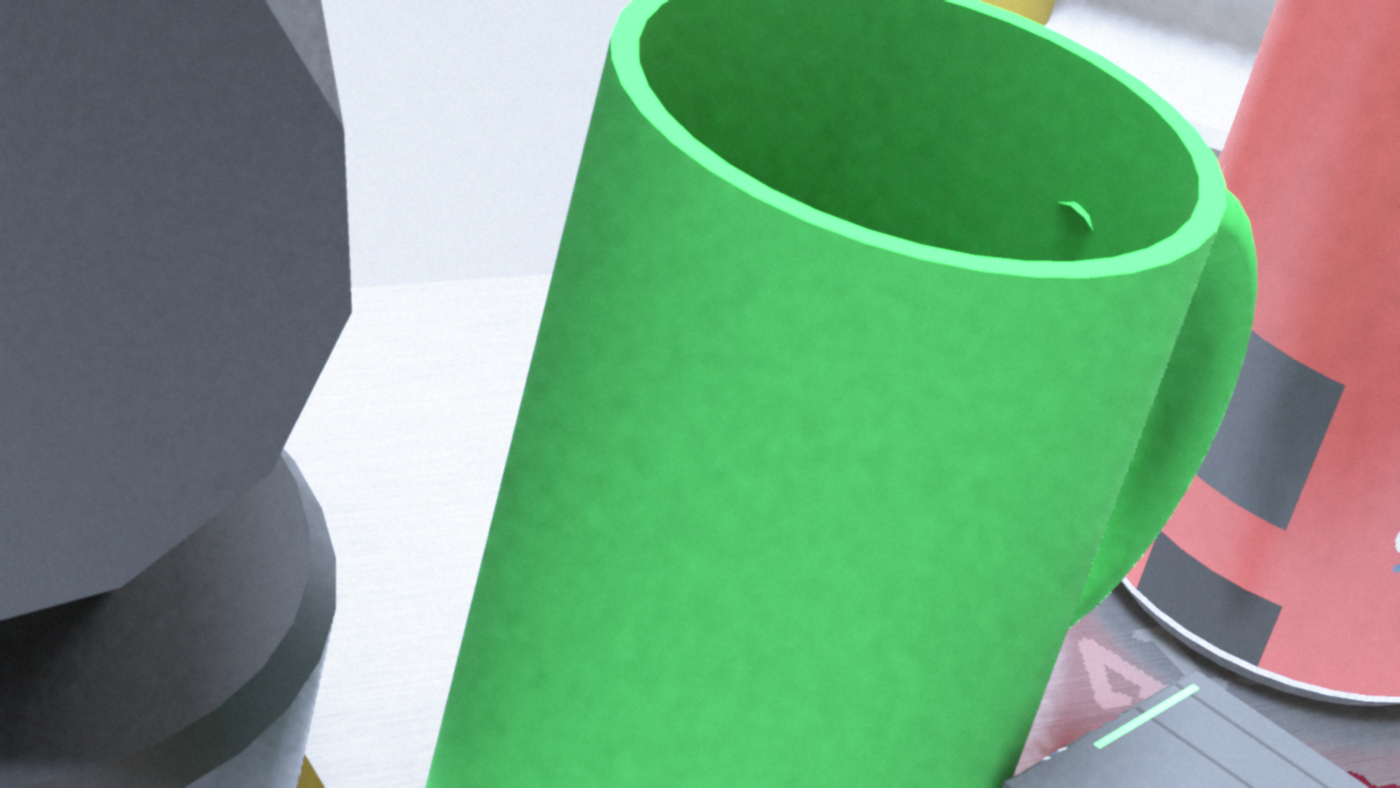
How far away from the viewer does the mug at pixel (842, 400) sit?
about 12.5 inches
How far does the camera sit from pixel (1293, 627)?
about 17.6 inches
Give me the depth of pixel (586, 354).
about 13.2 inches
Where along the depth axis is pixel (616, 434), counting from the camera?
about 13.1 inches
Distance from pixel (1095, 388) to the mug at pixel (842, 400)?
about 1.1 inches
